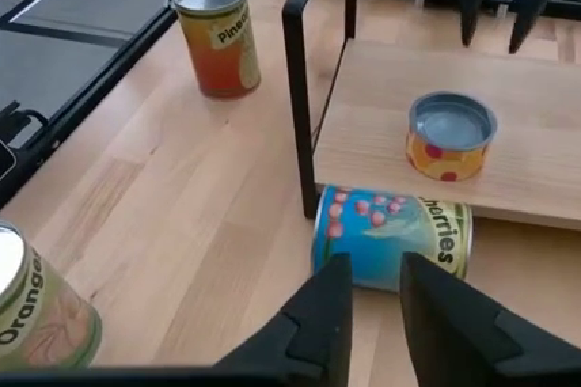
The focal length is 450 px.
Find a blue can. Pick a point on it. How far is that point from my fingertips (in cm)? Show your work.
Where the fingertips would meet: pixel (386, 280), depth ≈ 10.9 cm
Blue can: pixel (375, 224), depth ≈ 28.1 cm
Ahead = object depth - fingertip depth = 28.1 - 10.9 = 17.2 cm
Right of the fingertips ≈ 1.0 cm
Down from the fingertips ≈ -0.6 cm
Distance = √(ahead² + right² + down²) = √(17.2² + 1.0² + (-0.6)²) = 17.2 cm
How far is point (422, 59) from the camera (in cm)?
42.7
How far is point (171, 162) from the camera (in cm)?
40.1
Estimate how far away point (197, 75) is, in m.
0.445
